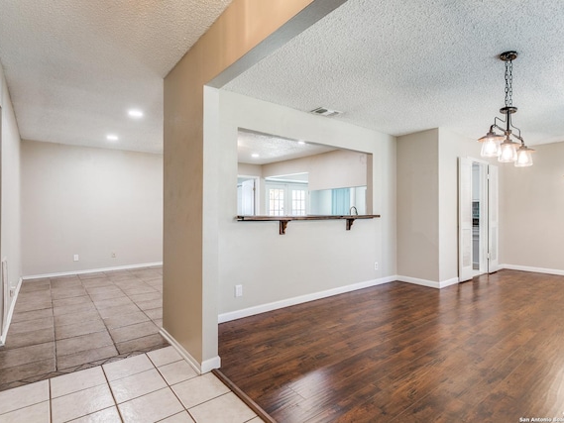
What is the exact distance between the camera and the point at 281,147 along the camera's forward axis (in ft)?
19.5

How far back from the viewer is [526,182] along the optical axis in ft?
19.8

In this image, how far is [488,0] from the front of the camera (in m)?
1.87

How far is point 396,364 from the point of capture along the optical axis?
243 cm

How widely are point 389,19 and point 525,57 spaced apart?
1.37 metres

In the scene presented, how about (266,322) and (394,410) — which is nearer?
(394,410)

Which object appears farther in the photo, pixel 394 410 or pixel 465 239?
pixel 465 239

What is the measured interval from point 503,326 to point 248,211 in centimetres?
637

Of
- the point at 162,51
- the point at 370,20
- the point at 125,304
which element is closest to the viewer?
the point at 370,20

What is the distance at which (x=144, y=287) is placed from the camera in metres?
4.93

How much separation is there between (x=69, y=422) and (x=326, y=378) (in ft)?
5.23

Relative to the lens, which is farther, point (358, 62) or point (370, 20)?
point (358, 62)

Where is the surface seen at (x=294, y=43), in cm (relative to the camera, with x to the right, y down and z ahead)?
(10, -130, 239)

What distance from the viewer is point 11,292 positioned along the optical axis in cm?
386

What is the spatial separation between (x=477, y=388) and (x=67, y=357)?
3131 mm

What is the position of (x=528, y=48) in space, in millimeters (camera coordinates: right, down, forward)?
(1910, -1265, 2372)

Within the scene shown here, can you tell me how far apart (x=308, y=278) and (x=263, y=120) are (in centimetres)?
210

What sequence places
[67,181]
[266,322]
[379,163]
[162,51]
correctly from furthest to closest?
[67,181], [379,163], [266,322], [162,51]

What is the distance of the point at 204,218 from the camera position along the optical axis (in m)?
2.31

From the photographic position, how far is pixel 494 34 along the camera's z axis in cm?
221

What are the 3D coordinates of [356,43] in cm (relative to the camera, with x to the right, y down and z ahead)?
(57, -129, 237)

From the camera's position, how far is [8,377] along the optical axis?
89.4 inches

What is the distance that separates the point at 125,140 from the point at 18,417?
4.59 meters
